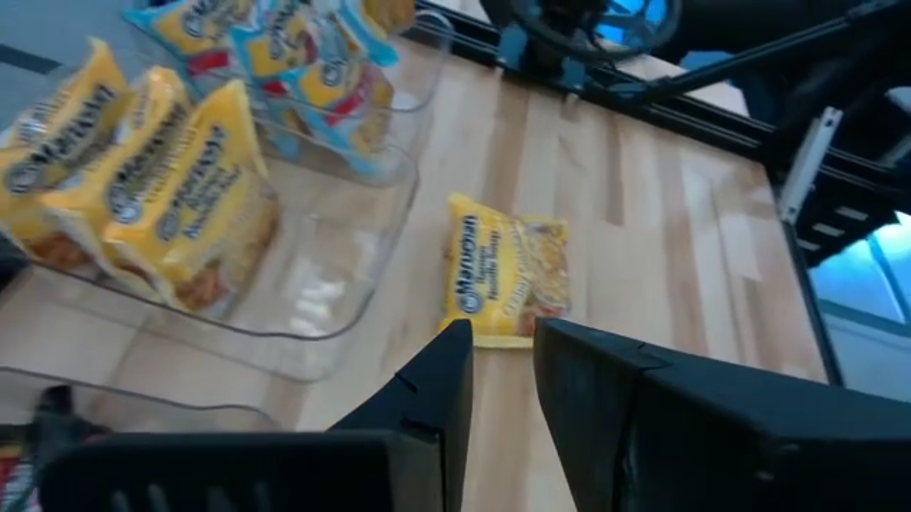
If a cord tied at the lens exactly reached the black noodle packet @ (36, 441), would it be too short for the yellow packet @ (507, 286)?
yes
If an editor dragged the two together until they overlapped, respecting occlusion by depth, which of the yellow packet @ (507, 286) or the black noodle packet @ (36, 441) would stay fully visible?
the black noodle packet
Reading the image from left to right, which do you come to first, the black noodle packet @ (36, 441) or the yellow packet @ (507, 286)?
the black noodle packet
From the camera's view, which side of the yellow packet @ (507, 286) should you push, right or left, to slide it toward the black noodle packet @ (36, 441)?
right
